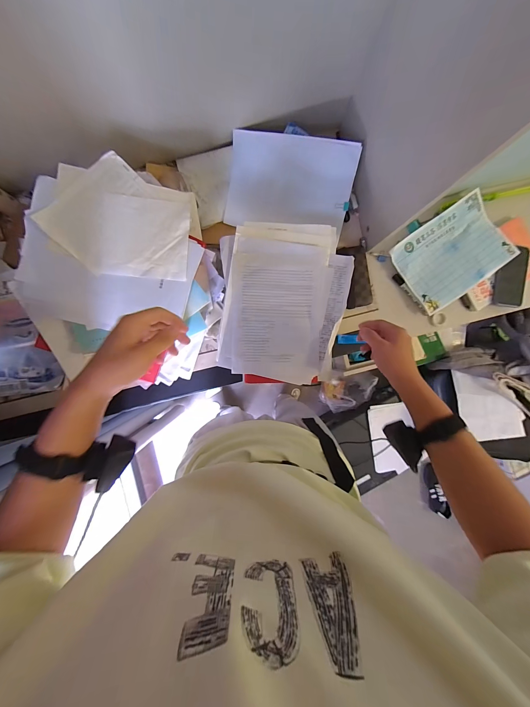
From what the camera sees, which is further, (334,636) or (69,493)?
(69,493)

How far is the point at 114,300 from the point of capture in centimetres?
54.3

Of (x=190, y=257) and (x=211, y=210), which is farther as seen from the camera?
(x=211, y=210)

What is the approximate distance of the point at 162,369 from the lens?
25.92 inches

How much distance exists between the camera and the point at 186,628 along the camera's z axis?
0.626 ft

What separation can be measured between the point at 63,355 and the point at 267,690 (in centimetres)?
63.3

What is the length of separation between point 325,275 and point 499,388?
0.982 metres

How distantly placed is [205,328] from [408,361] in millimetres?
440

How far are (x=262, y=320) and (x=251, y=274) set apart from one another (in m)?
0.105

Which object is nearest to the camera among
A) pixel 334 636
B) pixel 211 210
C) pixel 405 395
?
pixel 334 636

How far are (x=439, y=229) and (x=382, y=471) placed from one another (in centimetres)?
101.8

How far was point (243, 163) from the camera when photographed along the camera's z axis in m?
0.633

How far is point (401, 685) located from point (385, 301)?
0.727 m

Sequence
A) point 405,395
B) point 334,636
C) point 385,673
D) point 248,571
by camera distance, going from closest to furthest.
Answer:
1. point 385,673
2. point 334,636
3. point 248,571
4. point 405,395

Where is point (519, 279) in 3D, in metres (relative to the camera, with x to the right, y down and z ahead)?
(0.699, -0.203, 0.728)

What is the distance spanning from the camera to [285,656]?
18.2 cm

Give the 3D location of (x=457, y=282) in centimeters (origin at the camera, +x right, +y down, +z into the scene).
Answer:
(50.0, -18.4, 69.0)

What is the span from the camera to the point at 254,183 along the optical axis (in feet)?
2.112

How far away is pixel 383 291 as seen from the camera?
0.741m

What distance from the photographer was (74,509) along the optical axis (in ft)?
1.075

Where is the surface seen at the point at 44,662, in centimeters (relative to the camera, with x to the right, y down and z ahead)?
(-15.3, 21.4, 18.4)

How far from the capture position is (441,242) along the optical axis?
0.699 m

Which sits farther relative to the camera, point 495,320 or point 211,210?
point 495,320
